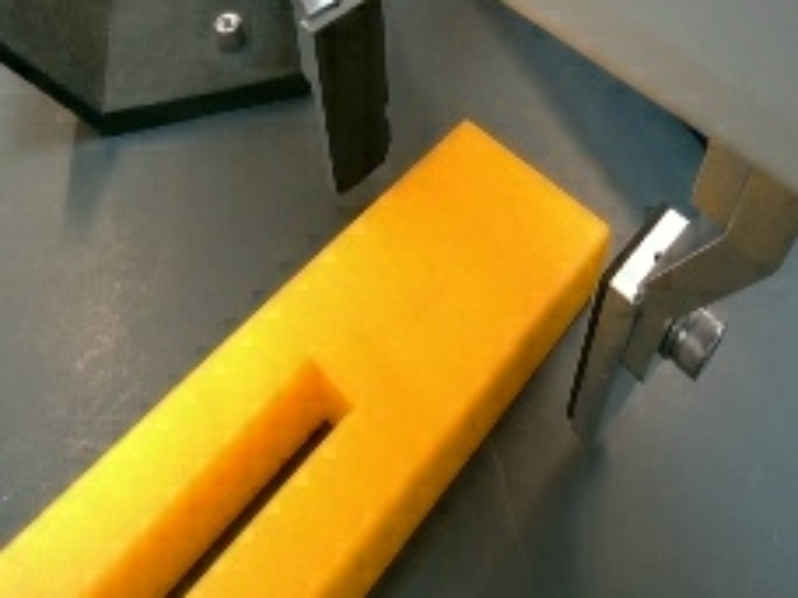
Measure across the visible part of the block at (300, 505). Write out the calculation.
Real size ≈ 5.6 cm
Opposite edges: (163, 401), (383, 568)
Size in the image = √((383 − 163)² + (568 − 401)²) = 276 px
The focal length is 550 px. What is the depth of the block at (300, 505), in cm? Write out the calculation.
Depth = focal length × real size ÷ size in the image = 550 × 5.6 ÷ 276 = 11.2 cm
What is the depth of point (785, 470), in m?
0.136
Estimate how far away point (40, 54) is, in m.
0.174
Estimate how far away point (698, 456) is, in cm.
13.8
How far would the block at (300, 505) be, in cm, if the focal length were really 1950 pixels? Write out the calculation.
Depth = focal length × real size ÷ size in the image = 1950 × 5.6 ÷ 276 = 39.6 cm
